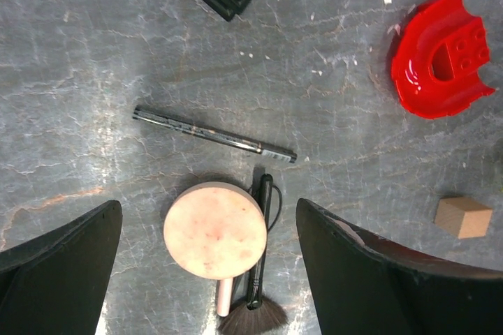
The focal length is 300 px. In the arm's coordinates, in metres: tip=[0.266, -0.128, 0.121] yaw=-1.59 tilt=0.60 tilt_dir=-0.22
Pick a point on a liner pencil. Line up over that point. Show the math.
Liner pencil: pixel (214, 134)
Spot straight below the gripper: (190, 152)
Error right in the picture ≈ 0.019 m
Error up in the picture ≈ 0.017 m
Picture right, in the arm's axes = (cos(yaw), sin(yaw)) = (cos(-1.59), sin(-1.59)) = (-0.019, -1.000)
Picture up, in the arm's axes = (-sin(yaw), cos(yaw)) = (1.000, -0.019)
Move = error right × picture right + error up × picture up = 0.019 × (-0.019, -1.000) + 0.017 × (1.000, -0.019) = (0.017, -0.019) m
Goal = tip + move = (0.266, -0.128) + (0.017, -0.019) = (0.283, -0.147) m
Length of the move = √(0.017² + (-0.019)²) = 0.025 m
Lined up already (within 0.02 m)? 0.025 ≥ 0.02, so no
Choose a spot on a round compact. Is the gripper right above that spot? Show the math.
Round compact: pixel (214, 231)
Spot straight below the gripper: (190, 152)
Error right in the picture ≈ 0.018 m
Error up in the picture ≈ -0.065 m
Picture right, in the arm's axes = (cos(yaw), sin(yaw)) = (cos(-1.59), sin(-1.59)) = (-0.019, -1.000)
Picture up, in the arm's axes = (-sin(yaw), cos(yaw)) = (1.000, -0.019)
Move = error right × picture right + error up × picture up = 0.018 × (-0.019, -1.000) + (-0.065) × (1.000, -0.019) = (-0.065, -0.017) m
Goal = tip + move = (0.266, -0.128) + (-0.065, -0.017) = (0.201, -0.145) m
Length of the move = √((-0.065)² + (-0.017)²) = 0.067 m
Lined up (within 0.02 m)? 0.067 ≥ 0.02, so no
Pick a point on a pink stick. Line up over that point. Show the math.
Pink stick: pixel (225, 299)
Spot straight below the gripper: (190, 152)
Error right in the picture ≈ 0.031 m
Error up in the picture ≈ -0.149 m
Picture right, in the arm's axes = (cos(yaw), sin(yaw)) = (cos(-1.59), sin(-1.59)) = (-0.019, -1.000)
Picture up, in the arm's axes = (-sin(yaw), cos(yaw)) = (1.000, -0.019)
Move = error right × picture right + error up × picture up = 0.031 × (-0.019, -1.000) + (-0.149) × (1.000, -0.019) = (-0.150, -0.028) m
Goal = tip + move = (0.266, -0.128) + (-0.150, -0.028) = (0.116, -0.156) m
Length of the move = √((-0.150)² + (-0.028)²) = 0.153 m
Lined up already (within 0.02 m)? 0.153 ≥ 0.02, so no
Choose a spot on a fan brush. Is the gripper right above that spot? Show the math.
Fan brush: pixel (253, 319)
Spot straight below the gripper: (190, 152)
Error right in the picture ≈ 0.062 m
Error up in the picture ≈ -0.183 m
Picture right, in the arm's axes = (cos(yaw), sin(yaw)) = (cos(-1.59), sin(-1.59)) = (-0.019, -1.000)
Picture up, in the arm's axes = (-sin(yaw), cos(yaw)) = (1.000, -0.019)
Move = error right × picture right + error up × picture up = 0.062 × (-0.019, -1.000) + (-0.183) × (1.000, -0.019) = (-0.184, -0.059) m
Goal = tip + move = (0.266, -0.128) + (-0.184, -0.059) = (0.082, -0.187) m
Length of the move = √((-0.184)² + (-0.059)²) = 0.193 m
Lined up (within 0.02 m)? 0.193 ≥ 0.02, so no
